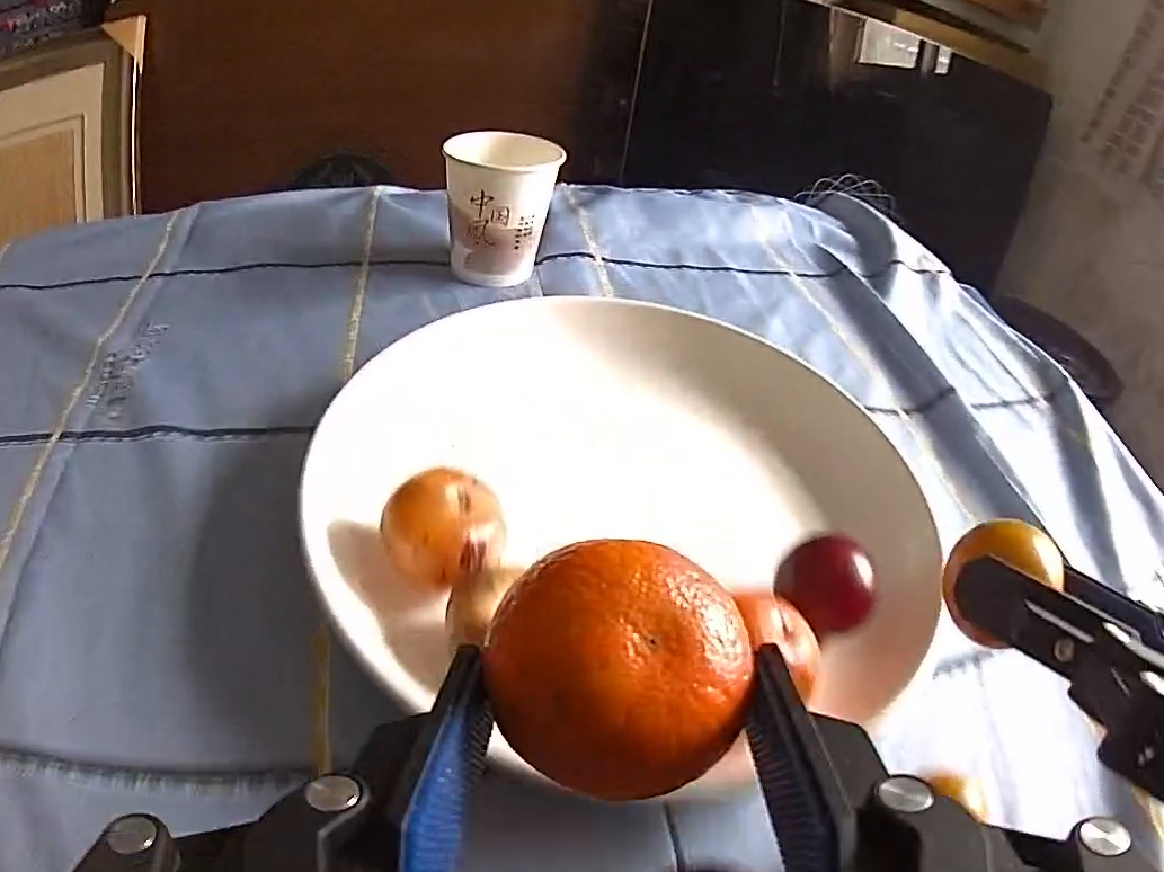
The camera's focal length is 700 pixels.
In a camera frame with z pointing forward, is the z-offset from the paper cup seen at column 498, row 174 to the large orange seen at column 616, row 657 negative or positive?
negative

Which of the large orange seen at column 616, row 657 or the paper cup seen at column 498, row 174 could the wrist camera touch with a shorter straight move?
the large orange

